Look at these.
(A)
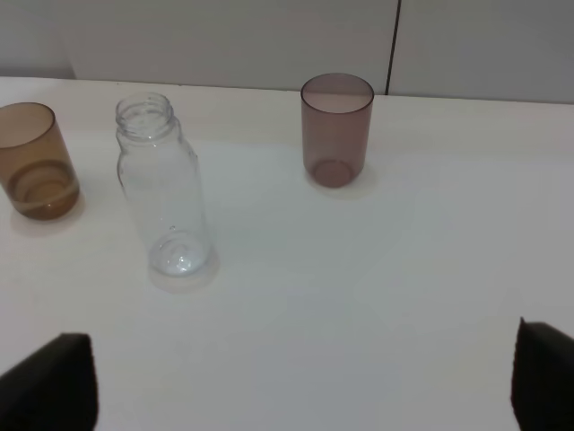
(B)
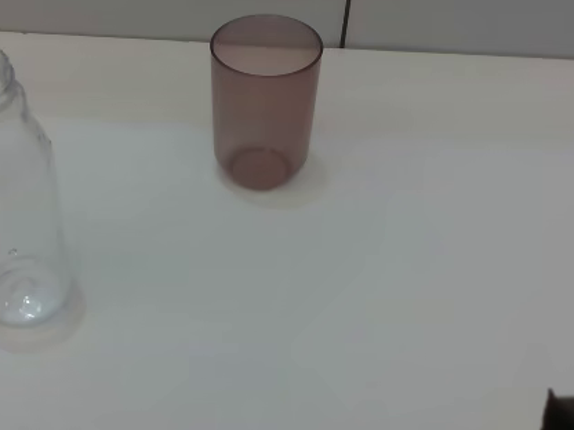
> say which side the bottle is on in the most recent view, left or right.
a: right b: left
b
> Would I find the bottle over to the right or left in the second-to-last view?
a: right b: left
b
